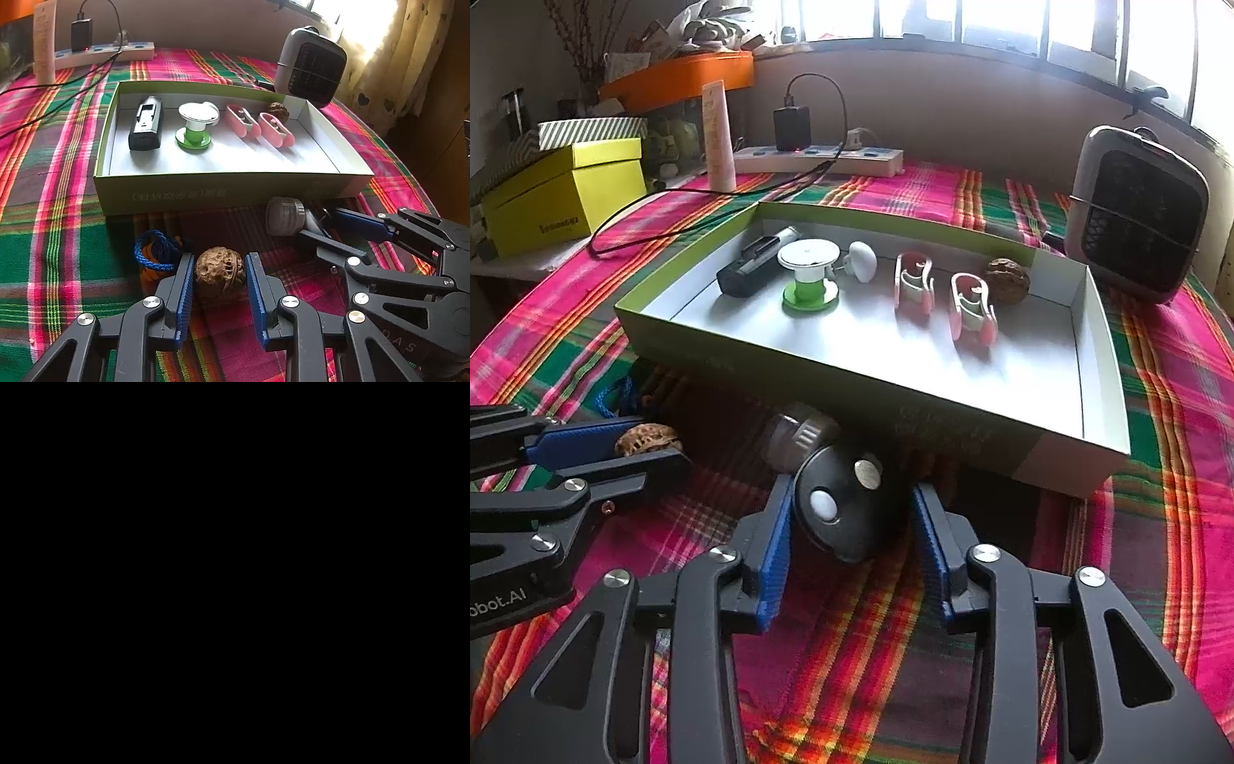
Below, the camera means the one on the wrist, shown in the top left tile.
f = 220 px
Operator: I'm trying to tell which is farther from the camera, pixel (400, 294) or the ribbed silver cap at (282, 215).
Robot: The ribbed silver cap at (282, 215) is the farther one.
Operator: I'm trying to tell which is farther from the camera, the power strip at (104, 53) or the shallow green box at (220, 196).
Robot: The power strip is the farther one.
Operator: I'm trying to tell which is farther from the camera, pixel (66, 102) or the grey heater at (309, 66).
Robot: The grey heater at (309, 66) is the farther one.
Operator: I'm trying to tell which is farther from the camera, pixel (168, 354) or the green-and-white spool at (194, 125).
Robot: The green-and-white spool at (194, 125) is the farther one.
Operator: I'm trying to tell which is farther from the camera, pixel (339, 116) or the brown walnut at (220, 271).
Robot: Pixel (339, 116) is the farther one.
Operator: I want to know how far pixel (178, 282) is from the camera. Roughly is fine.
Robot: 3 in from the camera.
